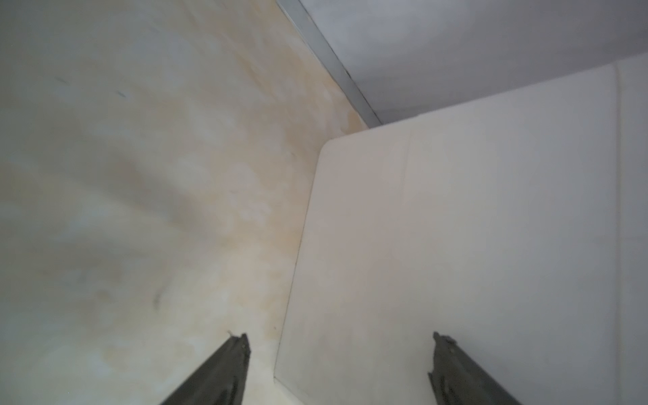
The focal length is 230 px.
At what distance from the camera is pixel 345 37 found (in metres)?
0.222

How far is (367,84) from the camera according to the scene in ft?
0.863

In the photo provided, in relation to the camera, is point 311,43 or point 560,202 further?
point 311,43

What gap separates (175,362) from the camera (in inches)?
5.02

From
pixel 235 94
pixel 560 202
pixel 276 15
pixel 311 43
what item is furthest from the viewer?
pixel 311 43

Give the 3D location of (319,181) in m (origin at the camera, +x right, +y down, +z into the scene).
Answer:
(-0.009, -0.026, 0.207)

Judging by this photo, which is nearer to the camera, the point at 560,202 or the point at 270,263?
the point at 560,202

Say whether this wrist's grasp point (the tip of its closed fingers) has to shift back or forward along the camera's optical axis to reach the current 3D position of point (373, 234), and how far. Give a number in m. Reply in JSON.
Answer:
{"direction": "forward", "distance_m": 0.056}

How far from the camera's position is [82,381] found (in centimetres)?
9.9

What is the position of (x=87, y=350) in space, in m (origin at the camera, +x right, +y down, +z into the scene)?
(-0.108, 0.058, 0.101)

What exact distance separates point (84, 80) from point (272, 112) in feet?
0.338

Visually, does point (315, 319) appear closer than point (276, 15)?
Yes

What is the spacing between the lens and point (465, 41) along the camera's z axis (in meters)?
0.200

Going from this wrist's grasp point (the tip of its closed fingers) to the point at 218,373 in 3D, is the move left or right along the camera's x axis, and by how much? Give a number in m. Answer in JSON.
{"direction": "left", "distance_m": 0.035}

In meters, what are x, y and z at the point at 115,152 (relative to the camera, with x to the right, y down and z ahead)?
(-0.102, -0.026, 0.108)

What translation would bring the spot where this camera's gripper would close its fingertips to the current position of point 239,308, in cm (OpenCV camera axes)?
(-6.2, 1.2, 6.0)

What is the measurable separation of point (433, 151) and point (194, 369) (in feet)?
0.614

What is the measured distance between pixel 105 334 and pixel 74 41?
124mm

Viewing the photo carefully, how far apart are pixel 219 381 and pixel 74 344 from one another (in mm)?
80

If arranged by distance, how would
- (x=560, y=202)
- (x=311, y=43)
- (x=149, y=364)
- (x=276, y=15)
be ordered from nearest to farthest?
(x=560, y=202), (x=149, y=364), (x=276, y=15), (x=311, y=43)

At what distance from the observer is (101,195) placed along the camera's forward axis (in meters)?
0.104

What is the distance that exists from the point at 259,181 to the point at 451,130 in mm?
130

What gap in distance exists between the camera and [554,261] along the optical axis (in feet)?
0.304

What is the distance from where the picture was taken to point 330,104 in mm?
233

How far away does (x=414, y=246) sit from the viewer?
0.130 meters

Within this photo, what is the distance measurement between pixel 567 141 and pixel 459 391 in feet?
0.343

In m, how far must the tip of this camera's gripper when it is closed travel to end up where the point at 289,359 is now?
0.097
